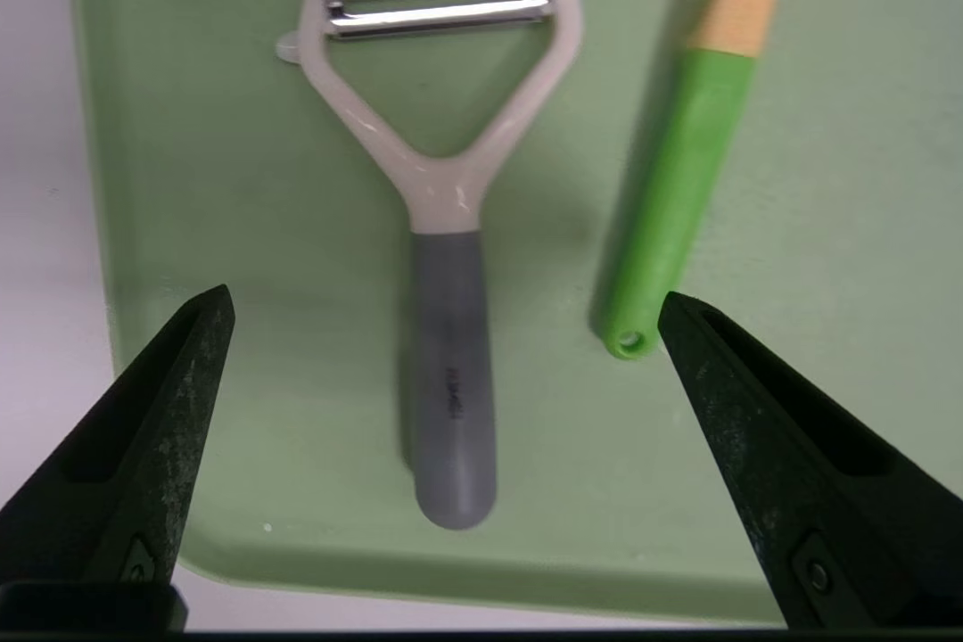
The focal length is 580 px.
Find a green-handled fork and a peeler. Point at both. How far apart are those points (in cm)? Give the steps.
Green-handled fork: at (674, 205), depth ≈ 13.7 cm
Peeler: at (450, 383), depth ≈ 14.6 cm
Gap in the image plane ≈ 6.9 cm
Depth gap = 14.6 - 13.7 = 0.9 cm
Distance = √(gap in the image plane² + depth gap²) = √(6.9² + 0.9²) = 7.0 cm
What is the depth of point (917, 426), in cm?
16.4
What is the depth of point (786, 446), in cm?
8.2
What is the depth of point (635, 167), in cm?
14.6
